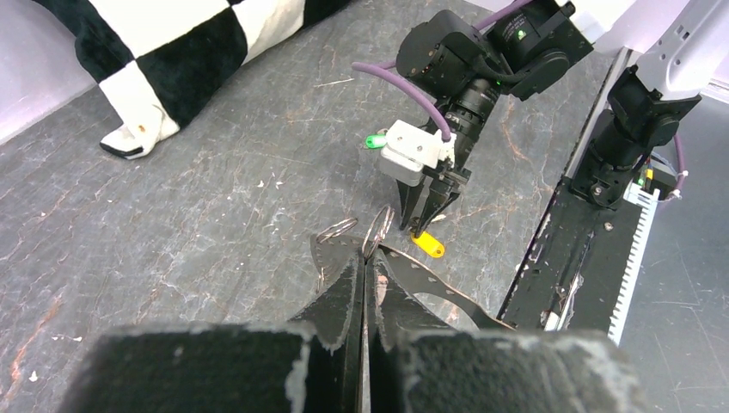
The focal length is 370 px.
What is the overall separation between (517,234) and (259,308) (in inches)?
13.35

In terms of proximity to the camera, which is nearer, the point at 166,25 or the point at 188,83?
the point at 166,25

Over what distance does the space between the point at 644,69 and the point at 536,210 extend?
8.23 inches

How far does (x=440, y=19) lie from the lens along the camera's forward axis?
0.33 metres

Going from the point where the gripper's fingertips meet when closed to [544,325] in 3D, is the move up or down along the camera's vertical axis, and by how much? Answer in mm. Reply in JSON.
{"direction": "down", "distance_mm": 119}

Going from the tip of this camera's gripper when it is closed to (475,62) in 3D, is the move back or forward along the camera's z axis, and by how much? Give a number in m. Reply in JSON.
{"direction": "forward", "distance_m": 0.198}

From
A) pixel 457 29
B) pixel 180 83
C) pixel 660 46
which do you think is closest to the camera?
pixel 457 29

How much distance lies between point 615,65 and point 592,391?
2.769ft

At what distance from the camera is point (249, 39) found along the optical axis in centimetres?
54.3

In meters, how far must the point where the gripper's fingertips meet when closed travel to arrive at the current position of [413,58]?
0.26

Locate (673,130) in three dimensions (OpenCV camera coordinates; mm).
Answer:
(375, -96, 455)

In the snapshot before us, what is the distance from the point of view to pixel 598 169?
53.8 cm

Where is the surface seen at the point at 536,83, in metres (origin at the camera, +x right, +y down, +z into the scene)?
(0.161, -0.120, 0.357)

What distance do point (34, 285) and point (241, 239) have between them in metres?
0.24

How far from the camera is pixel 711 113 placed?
637 millimetres

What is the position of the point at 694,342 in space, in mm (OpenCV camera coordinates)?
(375, 156, 427)

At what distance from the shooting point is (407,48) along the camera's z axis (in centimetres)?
35.2

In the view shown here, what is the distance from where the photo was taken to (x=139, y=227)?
0.47 meters

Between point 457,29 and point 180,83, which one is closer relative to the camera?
point 457,29

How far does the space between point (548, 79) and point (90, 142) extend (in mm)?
609

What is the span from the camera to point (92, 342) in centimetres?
39.9

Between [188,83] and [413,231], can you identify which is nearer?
[413,231]

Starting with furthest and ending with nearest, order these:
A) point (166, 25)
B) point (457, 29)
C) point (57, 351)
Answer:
point (166, 25) → point (57, 351) → point (457, 29)

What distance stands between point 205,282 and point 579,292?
45.1 centimetres

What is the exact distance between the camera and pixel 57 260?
44.4 cm

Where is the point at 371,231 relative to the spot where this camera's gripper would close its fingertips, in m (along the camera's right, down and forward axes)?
(0.004, 0.013, 0.334)

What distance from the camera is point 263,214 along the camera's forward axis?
1.606 ft
